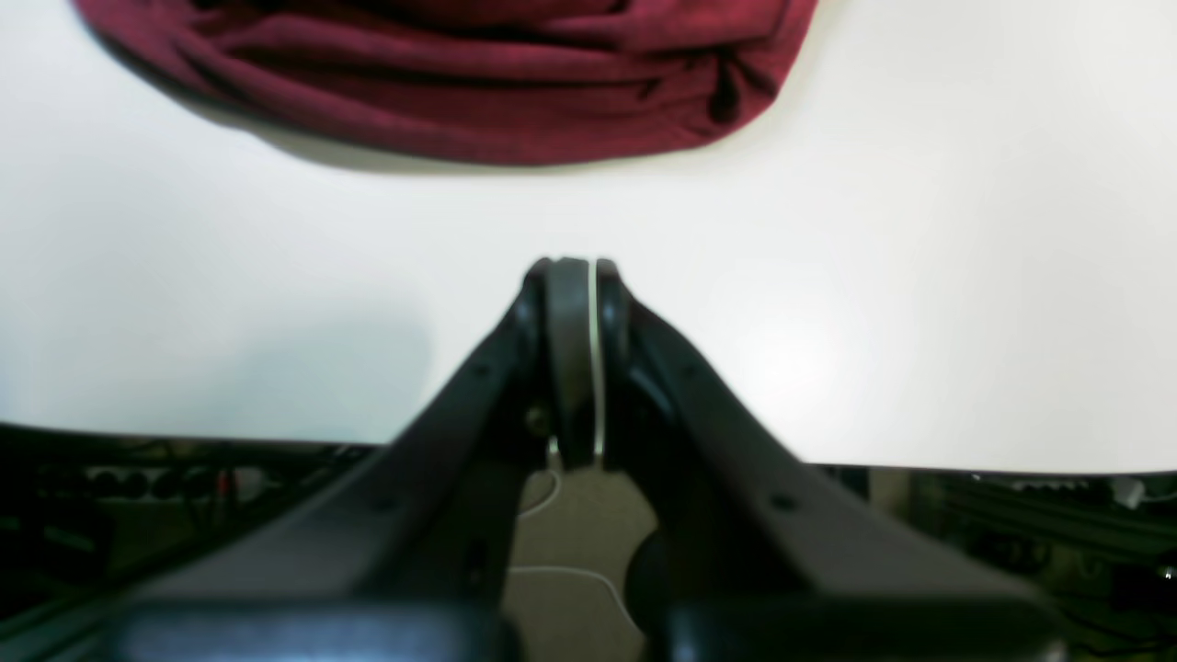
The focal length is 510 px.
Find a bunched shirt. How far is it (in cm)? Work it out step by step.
Location: (478, 84)
Edges: (177, 82), (782, 82)
Apparent size = 782 - 177 = 605 px
Real size ≈ 20.3 cm
Depth = focal length × real size / apparent size = 510 × 20.3 / 605 = 17.1 cm
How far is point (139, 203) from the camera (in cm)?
15.2
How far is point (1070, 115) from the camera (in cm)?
21.9
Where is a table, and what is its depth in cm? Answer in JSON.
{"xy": [919, 277], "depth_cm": 19.6}
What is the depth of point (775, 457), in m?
0.07
